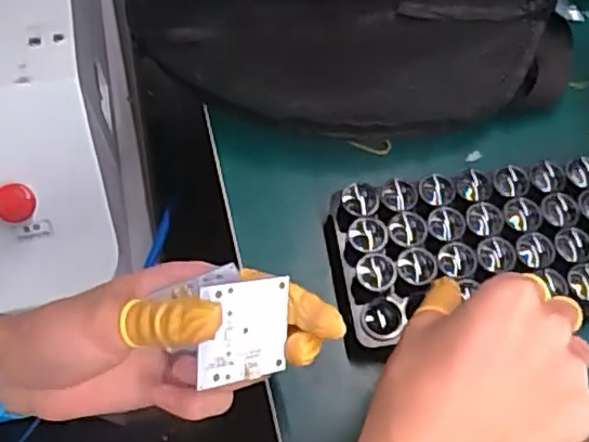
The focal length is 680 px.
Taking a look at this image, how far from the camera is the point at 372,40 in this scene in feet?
1.516

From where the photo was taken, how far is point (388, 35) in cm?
46.3

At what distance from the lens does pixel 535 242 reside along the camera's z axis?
38.9 centimetres

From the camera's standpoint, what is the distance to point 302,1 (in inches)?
19.07

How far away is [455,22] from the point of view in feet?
1.515

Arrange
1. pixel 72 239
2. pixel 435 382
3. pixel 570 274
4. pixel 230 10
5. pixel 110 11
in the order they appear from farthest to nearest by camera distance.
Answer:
pixel 110 11 → pixel 72 239 → pixel 230 10 → pixel 570 274 → pixel 435 382

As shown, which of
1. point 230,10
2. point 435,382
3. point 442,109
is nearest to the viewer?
point 435,382

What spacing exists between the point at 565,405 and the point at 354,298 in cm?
13.8

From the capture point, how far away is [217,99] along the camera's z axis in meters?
0.434

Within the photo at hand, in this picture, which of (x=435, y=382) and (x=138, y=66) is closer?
(x=435, y=382)

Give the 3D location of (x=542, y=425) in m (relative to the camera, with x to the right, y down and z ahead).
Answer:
(0.102, 0.083, 0.273)

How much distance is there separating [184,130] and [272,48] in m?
0.488

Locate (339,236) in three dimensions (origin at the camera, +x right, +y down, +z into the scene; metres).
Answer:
(0.027, 0.009, 0.403)

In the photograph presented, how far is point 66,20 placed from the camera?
1.733ft

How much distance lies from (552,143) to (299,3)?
0.203 metres

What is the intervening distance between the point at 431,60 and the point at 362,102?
0.183 feet

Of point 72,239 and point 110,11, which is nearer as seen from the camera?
point 72,239

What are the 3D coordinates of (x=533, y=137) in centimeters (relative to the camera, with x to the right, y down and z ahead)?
(16.4, -5.7, 45.8)

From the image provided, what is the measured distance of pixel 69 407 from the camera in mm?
324

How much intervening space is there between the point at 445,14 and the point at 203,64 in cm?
17.0

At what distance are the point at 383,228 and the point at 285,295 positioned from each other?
0.104 meters

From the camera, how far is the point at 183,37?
48.0 cm
